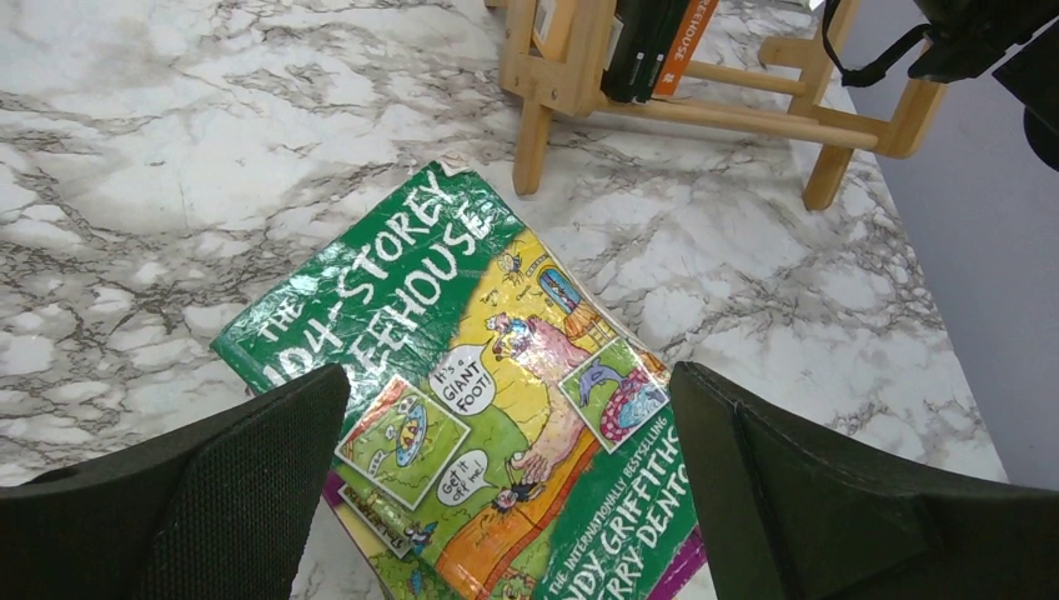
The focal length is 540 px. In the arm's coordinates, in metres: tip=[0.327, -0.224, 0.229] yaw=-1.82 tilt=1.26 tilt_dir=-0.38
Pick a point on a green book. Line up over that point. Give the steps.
Green book: at (508, 461)
Spot straight below the gripper: (436, 417)
Error right in the picture ≈ 0.031 m
Error up in the picture ≈ -0.017 m
Picture right, in the arm's axes = (cos(yaw), sin(yaw)) = (cos(-1.82), sin(-1.82)) = (-0.247, -0.969)
Picture up, in the arm's axes = (-sin(yaw), cos(yaw)) = (0.969, -0.247)
Move = error right × picture right + error up × picture up = 0.031 × (-0.247, -0.969) + (-0.017) × (0.969, -0.247) = (-0.024, -0.026) m
Goal = tip + move = (0.327, -0.224) + (-0.024, -0.026) = (0.303, -0.250) m
Distance to move = √((-0.024)² + (-0.026)²) = 0.035 m
Lined up to begin with (within 0.02 m)? 0.035 ≥ 0.02, so no
